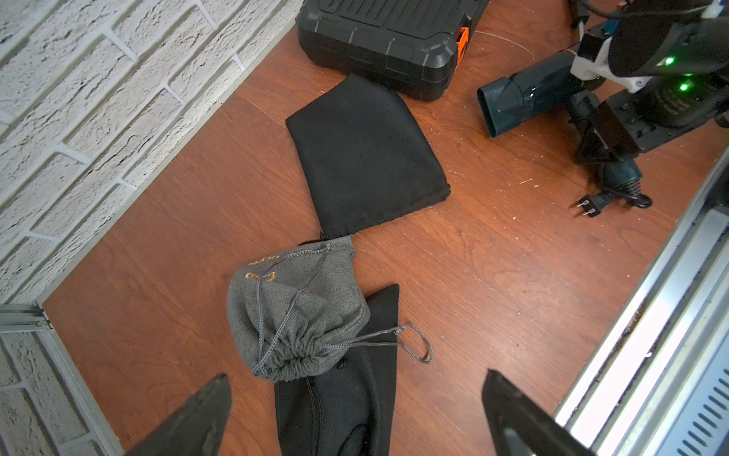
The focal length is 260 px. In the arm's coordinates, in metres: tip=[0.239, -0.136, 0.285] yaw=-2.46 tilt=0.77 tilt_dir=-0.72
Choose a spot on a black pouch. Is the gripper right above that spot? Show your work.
Black pouch: at (343, 403)
Spot straight below the gripper: (391, 335)
Gap right in the picture ≈ -0.052 m
Gap up in the picture ≈ -0.063 m
Picture right, in the arm's axes = (cos(yaw), sin(yaw)) = (cos(-2.46), sin(-2.46)) = (-0.777, -0.630)
Picture up, in the arm's axes = (-sin(yaw), cos(yaw)) = (0.630, -0.777)
Move = gap right × picture right + gap up × picture up = -0.052 × (-0.777, -0.630) + (-0.063) × (0.630, -0.777) = (0.001, 0.082) m
Target = tip + move = (0.239, -0.136) + (0.001, 0.082) = (0.240, -0.054) m
Distance to move = √(0.001² + 0.082²) = 0.082 m
Lined up (within 0.02 m)? 0.082 ≥ 0.02, so no
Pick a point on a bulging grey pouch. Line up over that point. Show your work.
Bulging grey pouch: at (295, 312)
Spot straight below the gripper: (391, 335)
Gap right in the picture ≈ -0.080 m
Gap up in the picture ≈ 0.025 m
Picture right, in the arm's axes = (cos(yaw), sin(yaw)) = (cos(-2.46), sin(-2.46)) = (-0.777, -0.630)
Picture up, in the arm's axes = (-sin(yaw), cos(yaw)) = (0.630, -0.777)
Move = gap right × picture right + gap up × picture up = -0.080 × (-0.777, -0.630) + 0.025 × (0.630, -0.777) = (0.078, 0.031) m
Target = tip + move = (0.239, -0.136) + (0.078, 0.031) = (0.317, -0.105) m
Distance to move = √(0.078² + 0.031²) = 0.084 m
Lined up before moving (within 0.02 m)? 0.084 ≥ 0.02, so no
